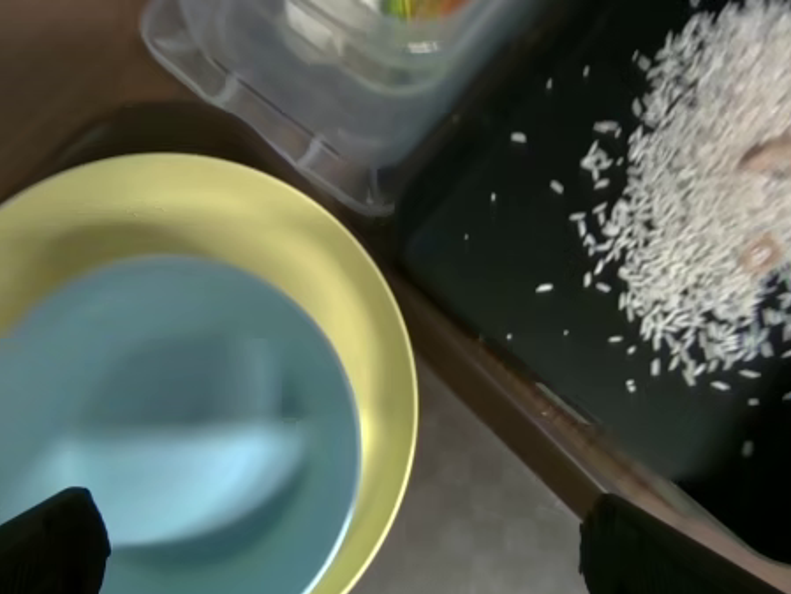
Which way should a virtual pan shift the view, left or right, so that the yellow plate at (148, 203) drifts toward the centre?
left
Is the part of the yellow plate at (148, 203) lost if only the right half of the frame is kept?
yes
